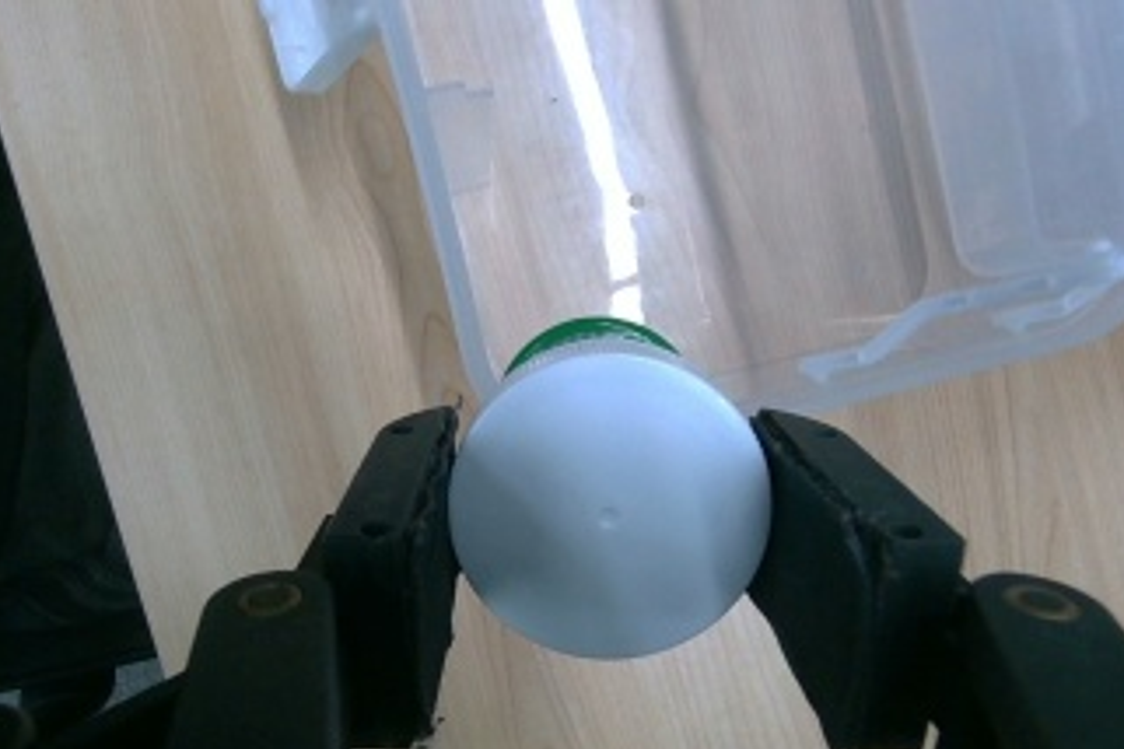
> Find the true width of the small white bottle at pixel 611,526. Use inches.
1.5 in, roughly.
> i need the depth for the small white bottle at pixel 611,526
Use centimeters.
I'd estimate 9.0 cm.
